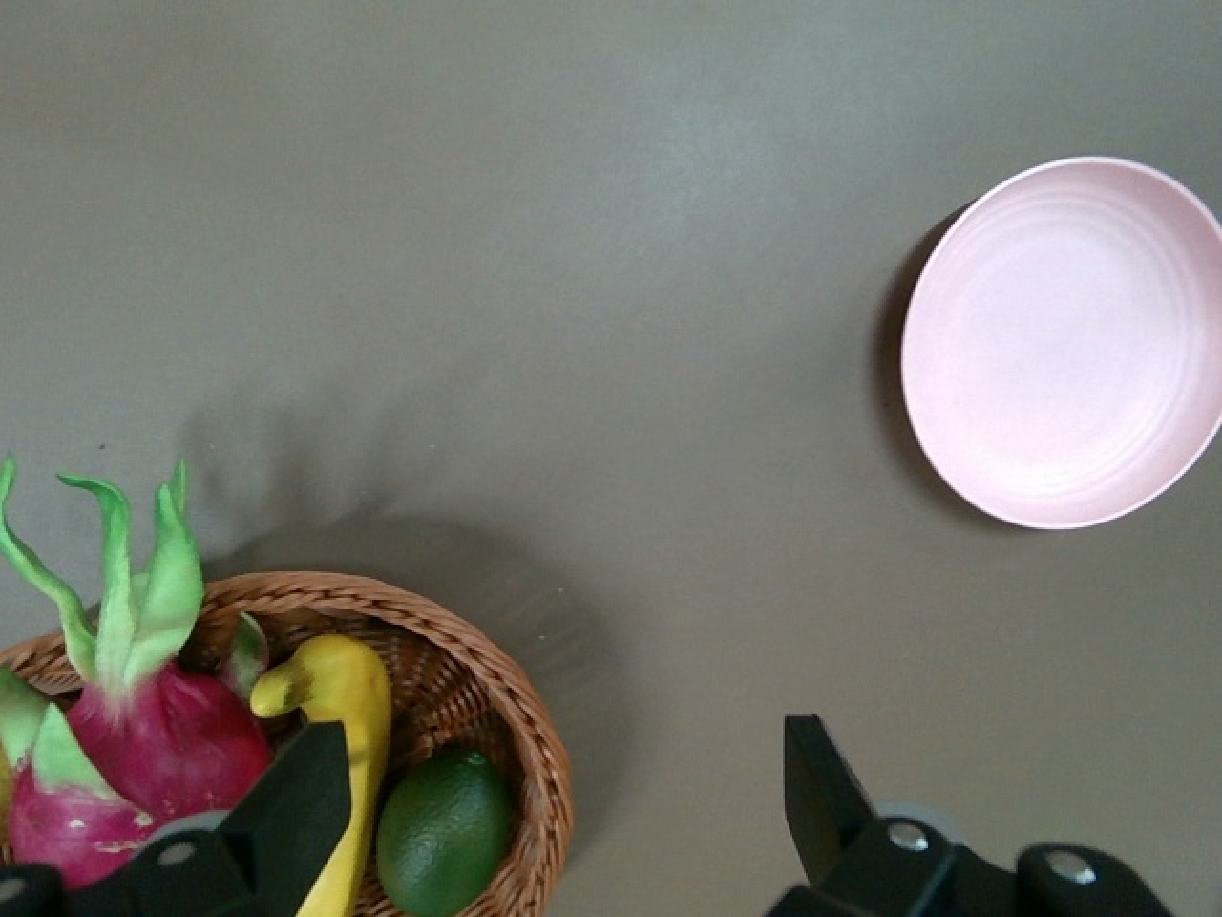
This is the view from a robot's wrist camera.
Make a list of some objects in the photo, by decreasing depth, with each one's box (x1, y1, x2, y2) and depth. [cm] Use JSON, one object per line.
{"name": "pink plate", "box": [901, 157, 1222, 529], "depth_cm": 41.2}
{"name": "wicker basket", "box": [0, 571, 573, 917], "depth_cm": 39.7}
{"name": "yellow banana", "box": [250, 634, 391, 917], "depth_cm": 31.8}
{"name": "pink dragon fruit", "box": [0, 457, 271, 888], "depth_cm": 29.5}

